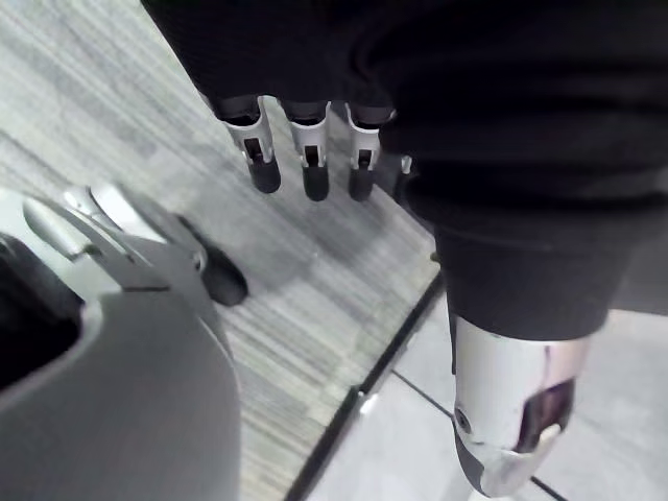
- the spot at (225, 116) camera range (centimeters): 12.1
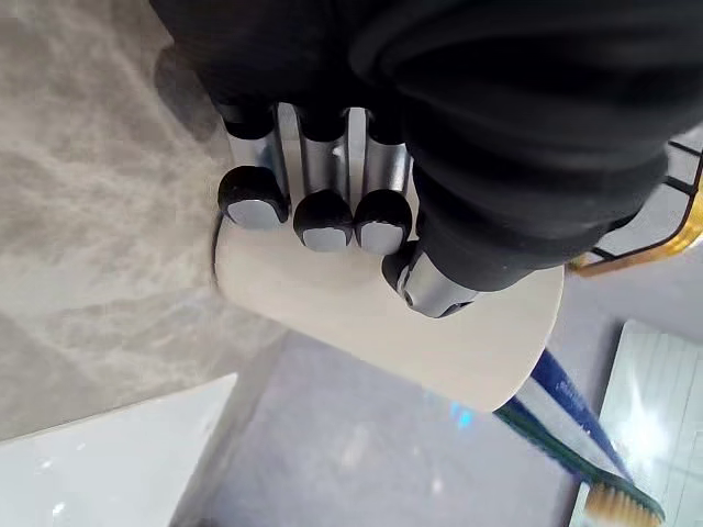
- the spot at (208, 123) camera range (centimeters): 10.7
